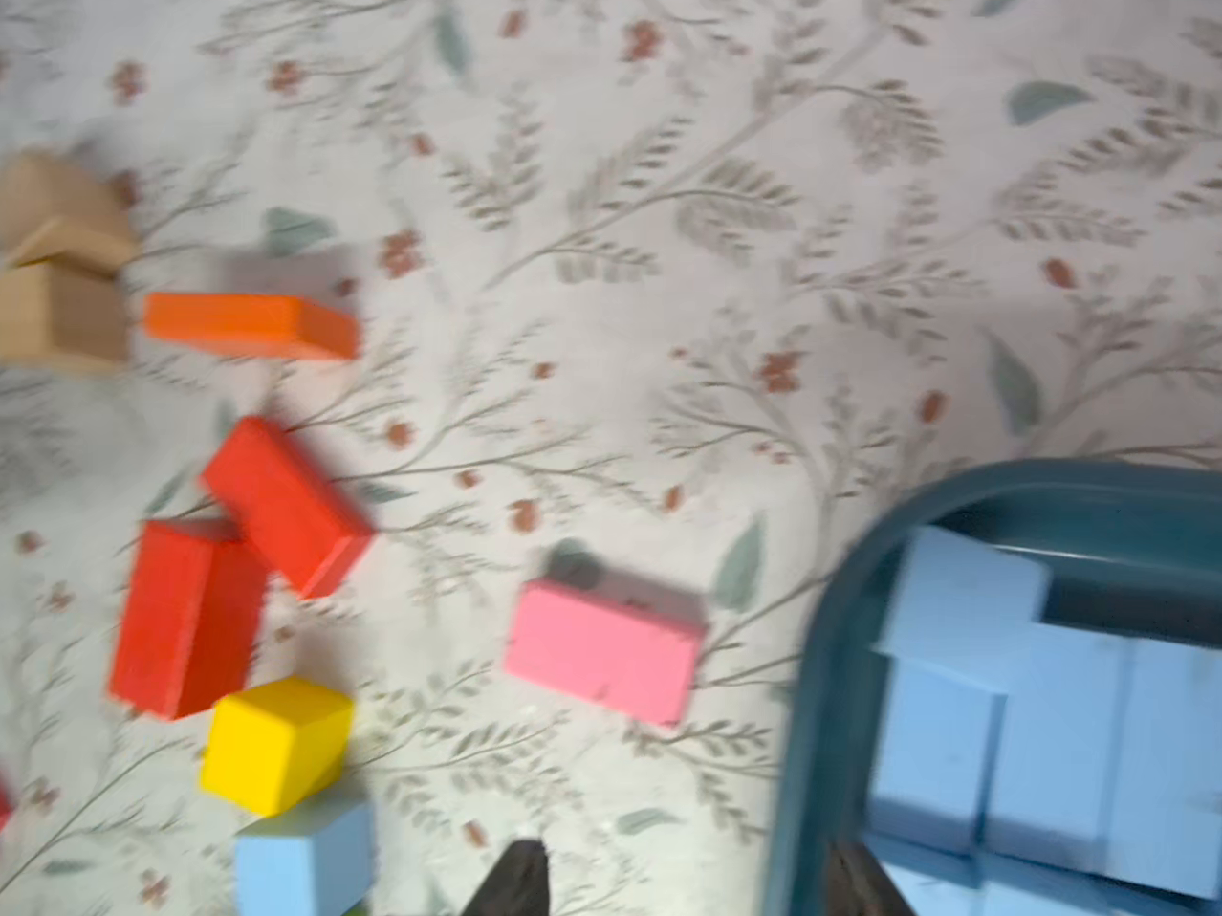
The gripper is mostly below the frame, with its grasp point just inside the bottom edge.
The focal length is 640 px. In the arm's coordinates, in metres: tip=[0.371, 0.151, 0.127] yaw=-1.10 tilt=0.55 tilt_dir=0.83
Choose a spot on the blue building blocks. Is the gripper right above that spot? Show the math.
Blue building blocks: pixel (1147, 751)
Going straight down, the gripper lands at: (764, 705)
Gap right in the picture ~ 0.101 m
Gap up in the picture ~ -0.002 m
Picture right, in the arm's axes = (cos(yaw), sin(yaw)) = (cos(-1.10), sin(-1.10)) = (0.454, -0.891)
Picture up, in the arm's axes = (-sin(yaw), cos(yaw)) = (0.891, 0.454)
Move = gap right * picture right + gap up * picture up = 0.101 * (0.454, -0.891) + (-0.002) * (0.891, 0.454) = (0.044, -0.091) m
Goal = tip + move = (0.371, 0.151) + (0.044, -0.091) = (0.415, 0.060) m
Distance to move = sqrt(0.044**2 + (-0.091)**2) = 0.101 m
Lined up (within 0.02 m)? 0.101 >= 0.02, so no
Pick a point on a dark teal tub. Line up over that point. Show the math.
Dark teal tub: pixel (800, 751)
Going straight down, the gripper lands at: (764, 705)
Gap right in the picture ~ 0.014 m
Gap up in the picture ~ 0.006 m (as if seen from straight overhead; perspective puts the point's pixel below the landing spot)
Picture right, in the arm's axes = (cos(yaw), sin(yaw)) = (cos(-1.10), sin(-1.10)) = (0.454, -0.891)
Picture up, in the arm's axes = (-sin(yaw), cos(yaw)) = (0.891, 0.454)
Move = gap right * picture right + gap up * picture up = 0.014 * (0.454, -0.891) + 0.006 * (0.891, 0.454) = (0.012, -0.010) m
Goal = tip + move = (0.371, 0.151) + (0.012, -0.010) = (0.383, 0.141) m
Distance to move = sqrt(0.012**2 + (-0.010)**2) = 0.016 m
Lined up already (within 0.02 m)? 0.016 < 0.02, so yes
